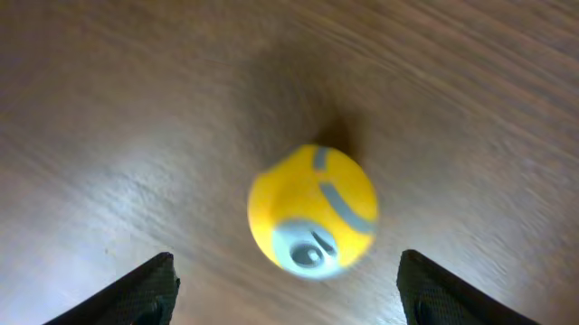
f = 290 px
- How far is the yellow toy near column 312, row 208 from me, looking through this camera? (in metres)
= 0.111
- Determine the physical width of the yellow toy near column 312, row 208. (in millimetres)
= 54
